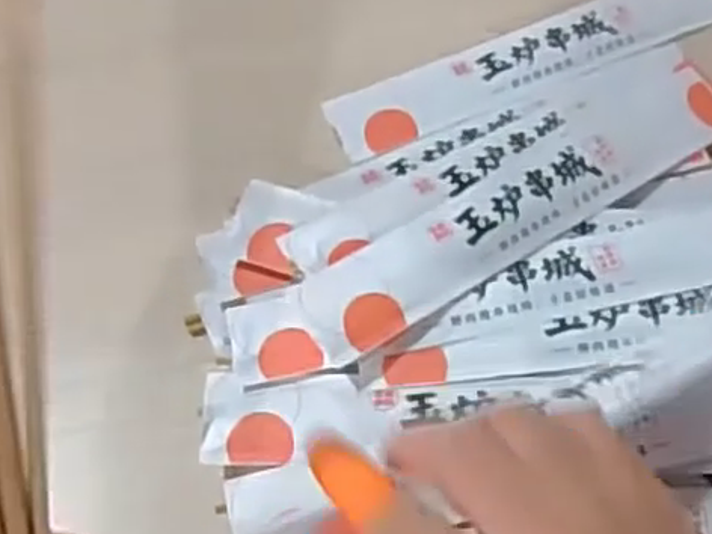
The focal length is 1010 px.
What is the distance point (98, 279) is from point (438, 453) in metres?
0.278

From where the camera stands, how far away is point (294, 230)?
0.506 meters

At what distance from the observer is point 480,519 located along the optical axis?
0.281 m

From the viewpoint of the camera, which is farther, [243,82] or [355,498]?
[243,82]

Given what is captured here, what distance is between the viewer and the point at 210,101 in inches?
22.71

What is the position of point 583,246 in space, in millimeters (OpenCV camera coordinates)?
(115, -10, 509)

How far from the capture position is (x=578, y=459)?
28.6 cm

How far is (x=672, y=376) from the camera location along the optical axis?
1.373 feet

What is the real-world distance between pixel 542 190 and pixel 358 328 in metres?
0.128

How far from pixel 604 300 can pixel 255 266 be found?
175 mm

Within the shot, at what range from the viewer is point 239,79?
1.920ft

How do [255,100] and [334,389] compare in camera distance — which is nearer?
[334,389]

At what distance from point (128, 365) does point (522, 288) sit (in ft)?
0.658

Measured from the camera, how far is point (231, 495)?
1.486 feet

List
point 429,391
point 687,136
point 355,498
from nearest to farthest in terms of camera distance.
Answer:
1. point 355,498
2. point 429,391
3. point 687,136

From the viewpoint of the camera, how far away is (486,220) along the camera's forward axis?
50.6cm

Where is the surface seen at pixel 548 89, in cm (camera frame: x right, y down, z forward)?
(11.1, -10.2, 58.0)

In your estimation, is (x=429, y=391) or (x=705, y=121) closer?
(x=429, y=391)

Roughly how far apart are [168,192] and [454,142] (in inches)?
6.32

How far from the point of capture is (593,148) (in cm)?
53.4

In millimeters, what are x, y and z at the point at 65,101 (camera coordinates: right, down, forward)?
(-156, -89, 553)

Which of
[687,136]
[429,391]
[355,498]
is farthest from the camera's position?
[687,136]

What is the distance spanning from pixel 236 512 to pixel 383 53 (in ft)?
1.126
